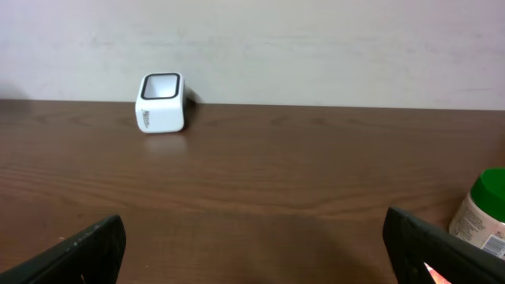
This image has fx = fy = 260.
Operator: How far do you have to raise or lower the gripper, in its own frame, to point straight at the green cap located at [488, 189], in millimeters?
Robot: You'd move 72 millimeters down.
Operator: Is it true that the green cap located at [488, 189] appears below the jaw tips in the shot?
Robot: No.
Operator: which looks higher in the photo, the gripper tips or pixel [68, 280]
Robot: In the photo, the gripper tips appear higher than pixel [68, 280].
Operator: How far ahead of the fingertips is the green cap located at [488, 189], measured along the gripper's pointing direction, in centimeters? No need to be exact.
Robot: About 13 centimeters along the axis.
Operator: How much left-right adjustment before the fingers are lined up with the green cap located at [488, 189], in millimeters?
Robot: 226 millimeters to the right, approximately.
